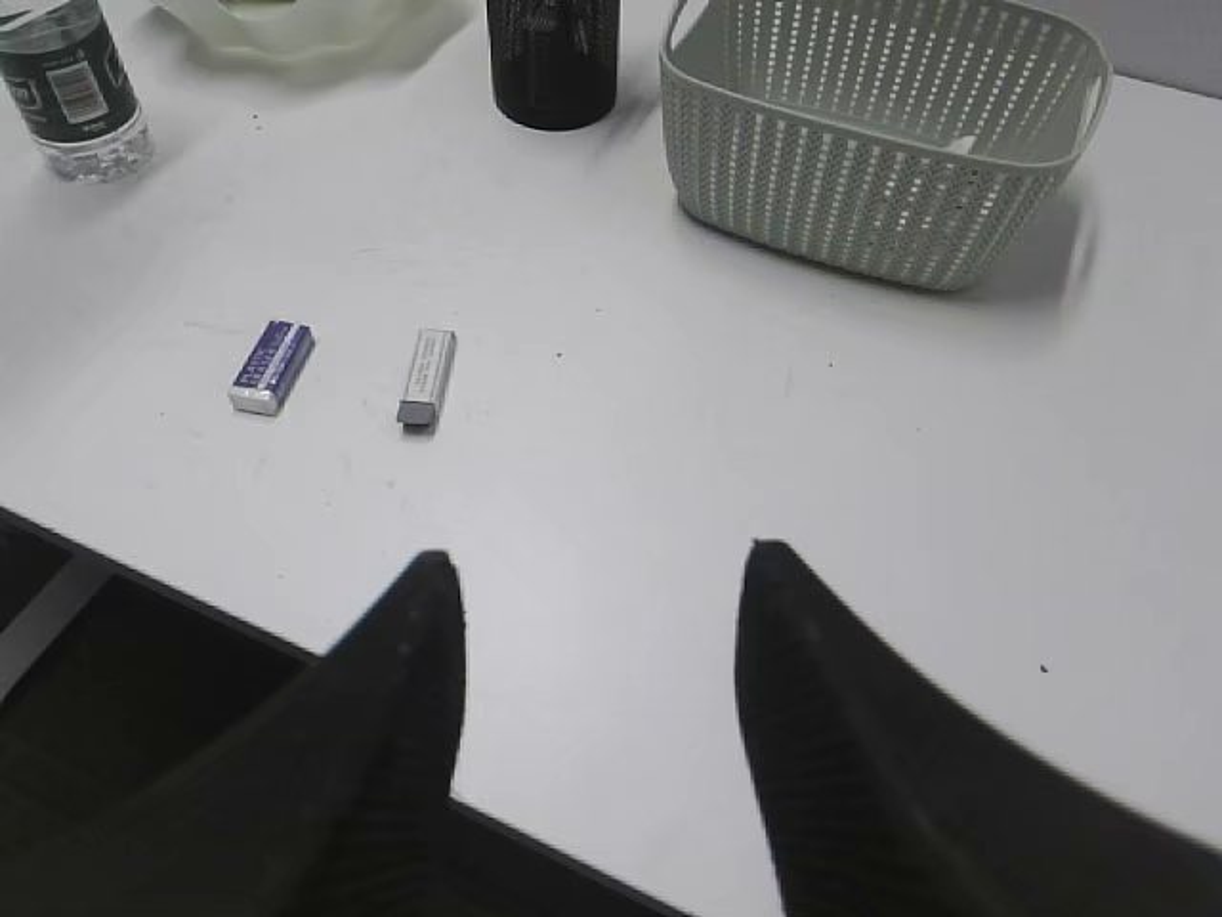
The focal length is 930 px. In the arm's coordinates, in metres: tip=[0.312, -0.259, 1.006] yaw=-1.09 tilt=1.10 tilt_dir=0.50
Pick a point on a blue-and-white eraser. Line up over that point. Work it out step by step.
Blue-and-white eraser: at (264, 381)
Spot straight below the gripper: below the image
Error right in the image ≈ -0.153 m
Error up in the image ≈ 0.222 m
Image right, in the arm's axes = (cos(yaw), sin(yaw)) = (cos(-1.09), sin(-1.09)) = (0.462, -0.887)
Image up, in the arm's axes = (-sin(yaw), cos(yaw)) = (0.887, 0.462)
Move = error right × image right + error up × image up = -0.153 × (0.462, -0.887) + 0.222 × (0.887, 0.462) = (0.126, 0.238) m
Target = tip + move = (0.312, -0.259) + (0.126, 0.238) = (0.438, -0.021) m
Distance to move = √(0.126² + 0.238²) = 0.269 m
Lined up before the move (within 0.02 m)? 0.269 ≥ 0.02, so no
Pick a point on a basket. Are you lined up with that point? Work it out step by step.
Basket: at (881, 138)
Spot straight below the gripper: below the image
Error right in the image ≈ 0.120 m
Error up in the image ≈ 0.293 m
Image right, in the arm's axes = (cos(yaw), sin(yaw)) = (cos(-1.09), sin(-1.09)) = (0.462, -0.887)
Image up, in the arm's axes = (-sin(yaw), cos(yaw)) = (0.887, 0.462)
Move = error right × image right + error up × image up = 0.120 × (0.462, -0.887) + 0.293 × (0.887, 0.462) = (0.315, 0.029) m
Target = tip + move = (0.312, -0.259) + (0.315, 0.029) = (0.627, -0.230) m
Distance to move = √(0.315² + 0.029²) = 0.316 m
Lined up (within 0.02 m)? 0.316 ≥ 0.02, so no
